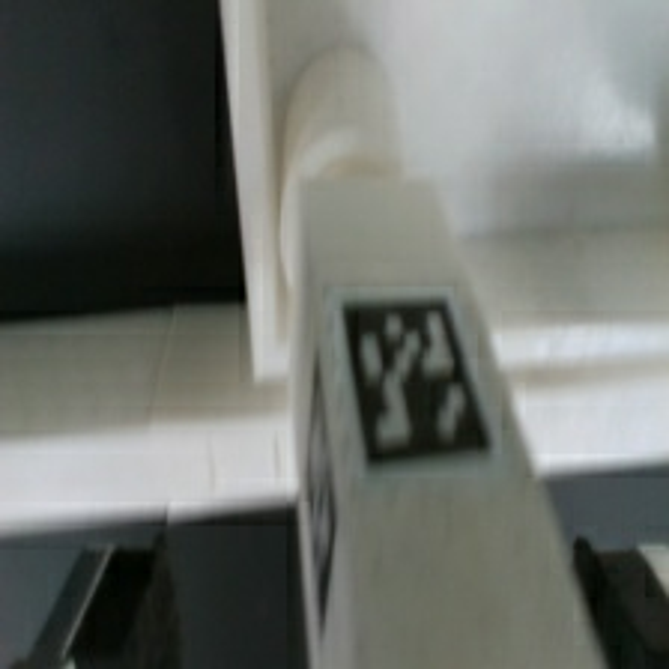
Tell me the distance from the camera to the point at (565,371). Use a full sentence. From the lens, the point at (565,371) is about 5.5 in away.
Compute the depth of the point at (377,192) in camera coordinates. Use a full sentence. The picture puts the point at (377,192) at a depth of 4.1 in.
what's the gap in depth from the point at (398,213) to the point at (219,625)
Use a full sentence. From the viewpoint, the point at (219,625) is farther than the point at (398,213) by approximately 5.2 in.
